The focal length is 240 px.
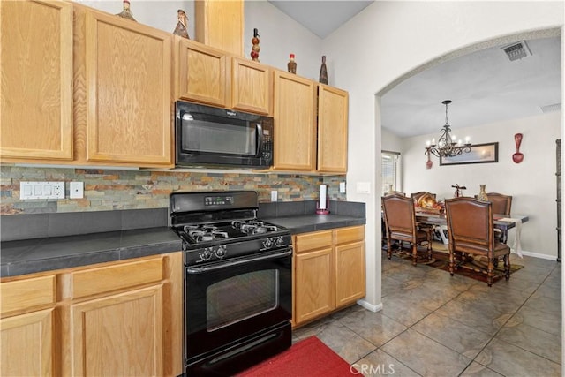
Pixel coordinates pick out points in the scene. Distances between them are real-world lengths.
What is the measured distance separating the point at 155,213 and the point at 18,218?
2.41 feet

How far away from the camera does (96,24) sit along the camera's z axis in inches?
54.6

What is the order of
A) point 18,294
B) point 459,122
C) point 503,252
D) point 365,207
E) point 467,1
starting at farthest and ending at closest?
point 459,122
point 503,252
point 365,207
point 467,1
point 18,294

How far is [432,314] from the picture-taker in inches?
90.8

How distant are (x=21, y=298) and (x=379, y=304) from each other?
258cm

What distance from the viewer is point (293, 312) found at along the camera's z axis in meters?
1.92

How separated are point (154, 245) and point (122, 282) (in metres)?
0.23

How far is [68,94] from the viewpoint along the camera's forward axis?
1.32m

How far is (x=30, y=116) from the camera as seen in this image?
1249mm

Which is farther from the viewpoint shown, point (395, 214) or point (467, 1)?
point (395, 214)

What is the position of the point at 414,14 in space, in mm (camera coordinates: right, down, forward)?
(1119, -1475, 2043)

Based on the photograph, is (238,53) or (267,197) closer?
(238,53)

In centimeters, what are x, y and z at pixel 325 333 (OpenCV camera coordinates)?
(36, 121, 202)

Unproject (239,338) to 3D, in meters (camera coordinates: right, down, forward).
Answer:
(-0.28, 0.99, 1.59)

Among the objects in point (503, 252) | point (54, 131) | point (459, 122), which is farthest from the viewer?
point (459, 122)

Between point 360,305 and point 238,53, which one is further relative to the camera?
point 360,305

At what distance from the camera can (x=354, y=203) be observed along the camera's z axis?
99.3 inches

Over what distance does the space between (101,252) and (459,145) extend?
5.80 metres

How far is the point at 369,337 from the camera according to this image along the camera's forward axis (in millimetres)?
1961

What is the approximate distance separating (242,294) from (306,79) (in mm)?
1913

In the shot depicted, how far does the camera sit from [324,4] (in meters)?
2.48

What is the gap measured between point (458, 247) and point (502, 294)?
678 mm

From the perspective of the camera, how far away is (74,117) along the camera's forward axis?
4.46 feet
